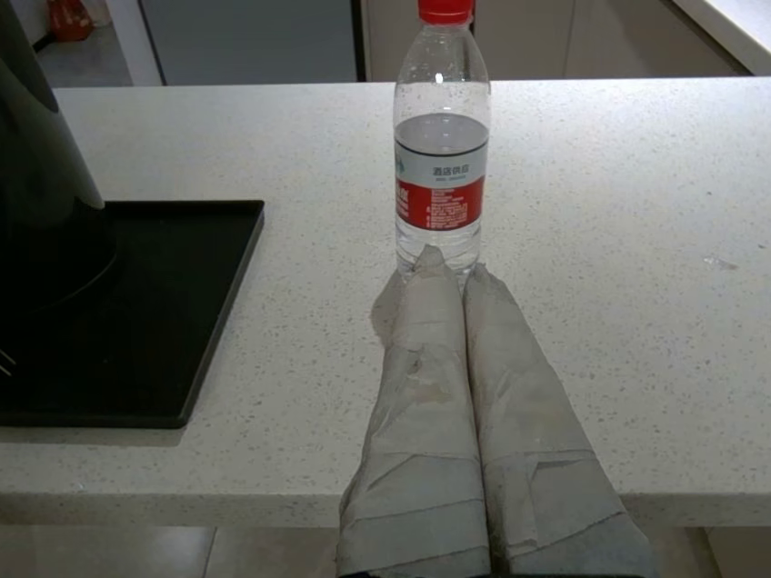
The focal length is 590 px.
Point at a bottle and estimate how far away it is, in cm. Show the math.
Pixel: (441, 87)
Edges: (395, 136), (487, 136)
Size in the image = 487 - 395 = 92 px
Actual size: about 5.9 cm
Depth = focal length * actual size / size in the image = 590 * 5.9 / 92 = 37.8 cm
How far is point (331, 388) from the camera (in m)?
0.376
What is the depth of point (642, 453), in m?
0.338
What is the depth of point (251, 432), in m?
0.352
